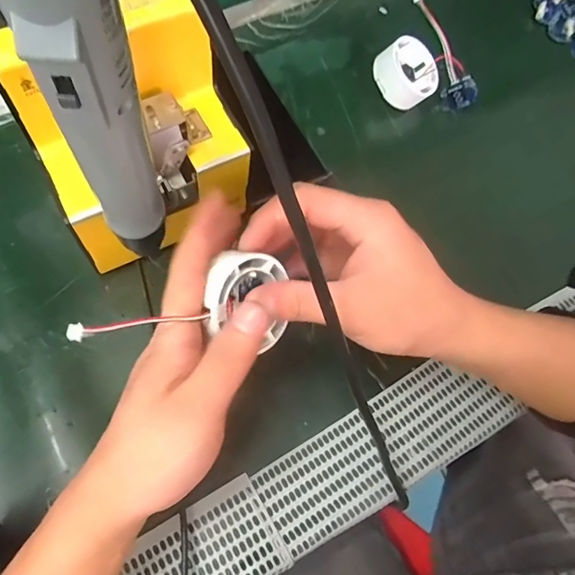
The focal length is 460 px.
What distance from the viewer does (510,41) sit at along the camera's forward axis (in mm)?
496

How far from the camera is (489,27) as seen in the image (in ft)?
1.635

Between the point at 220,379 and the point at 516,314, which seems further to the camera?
the point at 516,314

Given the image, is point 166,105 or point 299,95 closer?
point 166,105

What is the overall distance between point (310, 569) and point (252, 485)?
0.669 feet

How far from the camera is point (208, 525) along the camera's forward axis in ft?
0.876

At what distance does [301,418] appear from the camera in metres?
0.301

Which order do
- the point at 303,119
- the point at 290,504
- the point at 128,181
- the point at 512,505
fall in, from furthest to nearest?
the point at 512,505 > the point at 303,119 > the point at 290,504 > the point at 128,181

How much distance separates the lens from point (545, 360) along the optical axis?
0.263 m

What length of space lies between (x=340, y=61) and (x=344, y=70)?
0.44 inches

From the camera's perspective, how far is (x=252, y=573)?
0.261 meters

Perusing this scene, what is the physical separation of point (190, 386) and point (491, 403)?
196mm

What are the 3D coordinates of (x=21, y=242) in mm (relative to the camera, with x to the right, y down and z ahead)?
(-204, -34, 326)

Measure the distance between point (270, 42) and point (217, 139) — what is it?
0.210 m

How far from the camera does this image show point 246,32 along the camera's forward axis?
434 mm

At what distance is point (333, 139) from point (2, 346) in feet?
1.015

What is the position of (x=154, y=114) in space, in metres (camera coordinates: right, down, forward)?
(-0.080, -0.103, 0.263)

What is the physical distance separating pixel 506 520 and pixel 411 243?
1.365 feet

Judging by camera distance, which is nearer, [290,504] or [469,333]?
[469,333]

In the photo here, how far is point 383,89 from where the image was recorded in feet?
1.350

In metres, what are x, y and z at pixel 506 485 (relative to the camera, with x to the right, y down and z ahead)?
(0.237, 0.219, 0.532)

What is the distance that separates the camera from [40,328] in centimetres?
29.7

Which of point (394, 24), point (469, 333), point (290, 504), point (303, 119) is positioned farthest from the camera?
point (394, 24)
